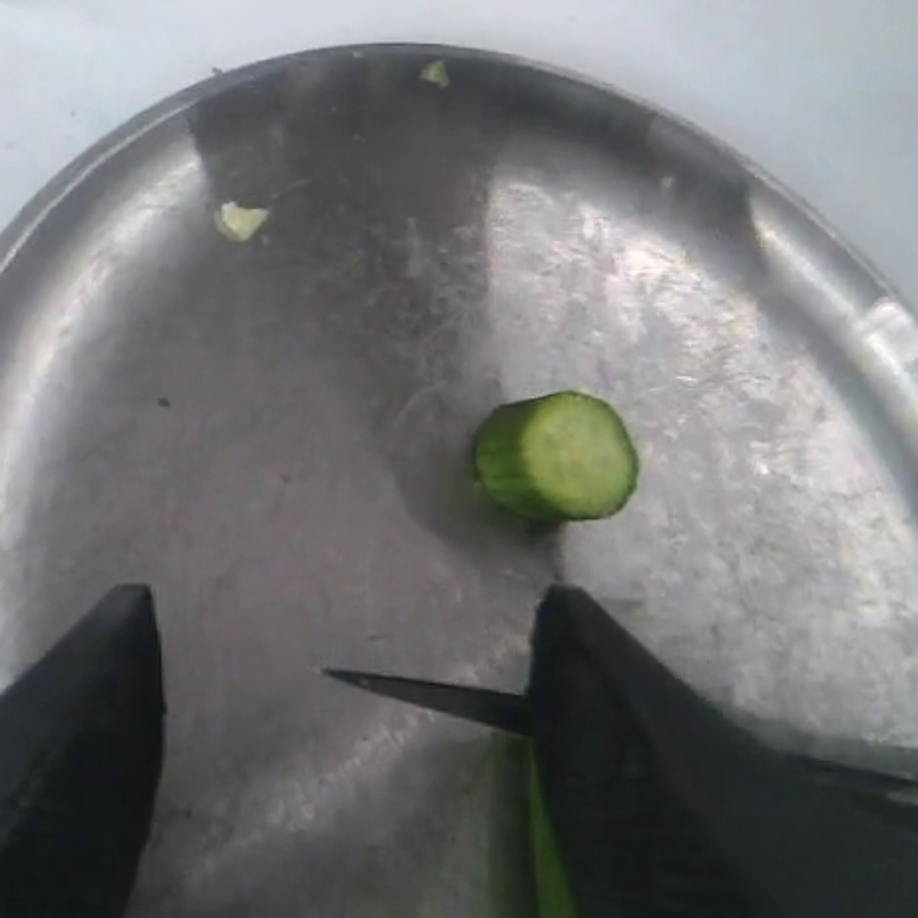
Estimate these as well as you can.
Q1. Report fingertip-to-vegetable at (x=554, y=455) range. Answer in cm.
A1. Approximately 9.5 cm.

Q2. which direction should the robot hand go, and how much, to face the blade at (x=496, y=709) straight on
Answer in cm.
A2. Jog 2.9 cm to the right and 5.1 cm down.

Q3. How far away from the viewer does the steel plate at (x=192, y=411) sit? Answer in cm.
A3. Roughly 19.2 cm.

